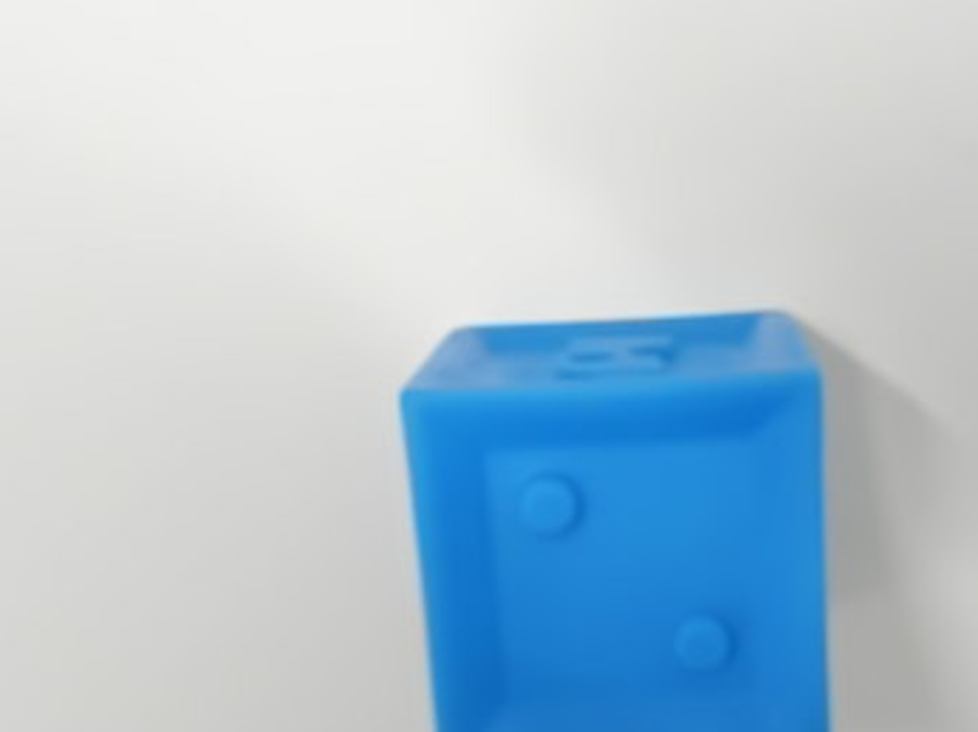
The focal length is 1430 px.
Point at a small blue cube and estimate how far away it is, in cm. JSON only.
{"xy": [617, 479], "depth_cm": 17.9}
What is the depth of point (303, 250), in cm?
22.2
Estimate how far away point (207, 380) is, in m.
0.228
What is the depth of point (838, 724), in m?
0.244
